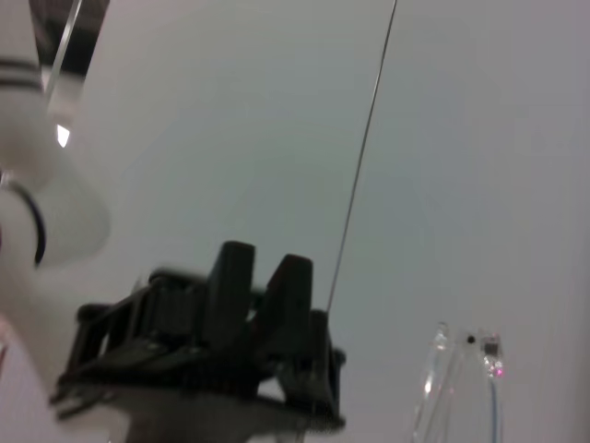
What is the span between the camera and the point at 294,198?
774 mm

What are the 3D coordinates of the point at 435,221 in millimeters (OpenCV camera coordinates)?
(189, -3, 787)

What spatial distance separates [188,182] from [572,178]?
0.542 m

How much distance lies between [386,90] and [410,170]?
11.8cm

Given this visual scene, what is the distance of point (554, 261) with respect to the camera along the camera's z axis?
79.1 cm

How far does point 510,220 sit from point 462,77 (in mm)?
214

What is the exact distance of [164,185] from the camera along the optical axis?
2.499 feet

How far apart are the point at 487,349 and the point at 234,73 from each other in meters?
0.517

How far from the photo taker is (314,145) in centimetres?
78.3

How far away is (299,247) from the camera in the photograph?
0.769 m

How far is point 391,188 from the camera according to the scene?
2.579 ft

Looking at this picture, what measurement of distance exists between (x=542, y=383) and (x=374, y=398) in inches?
9.19

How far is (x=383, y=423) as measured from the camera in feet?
2.485

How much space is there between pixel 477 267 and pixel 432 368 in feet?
0.504

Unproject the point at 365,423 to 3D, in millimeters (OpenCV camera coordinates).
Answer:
(86, 269, 756)

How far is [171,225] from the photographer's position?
75.8 cm

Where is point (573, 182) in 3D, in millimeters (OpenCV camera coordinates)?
(388, -58, 802)

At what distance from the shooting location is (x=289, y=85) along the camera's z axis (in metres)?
0.786
